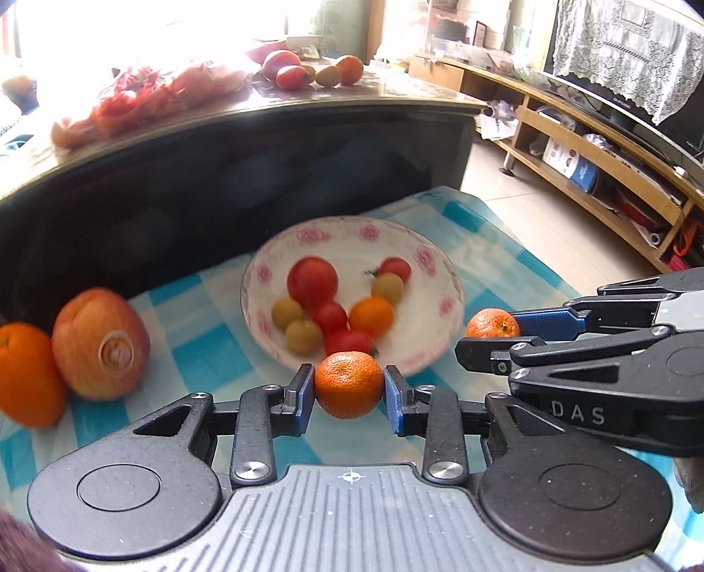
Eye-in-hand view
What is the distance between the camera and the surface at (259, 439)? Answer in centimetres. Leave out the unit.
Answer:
7.4
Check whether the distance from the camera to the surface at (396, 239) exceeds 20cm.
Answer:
yep
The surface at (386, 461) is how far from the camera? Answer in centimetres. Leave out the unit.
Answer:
19.5
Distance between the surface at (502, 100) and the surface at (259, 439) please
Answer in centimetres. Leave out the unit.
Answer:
153.6
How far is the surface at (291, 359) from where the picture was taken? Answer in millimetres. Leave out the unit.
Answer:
214
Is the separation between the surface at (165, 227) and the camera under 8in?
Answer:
nope
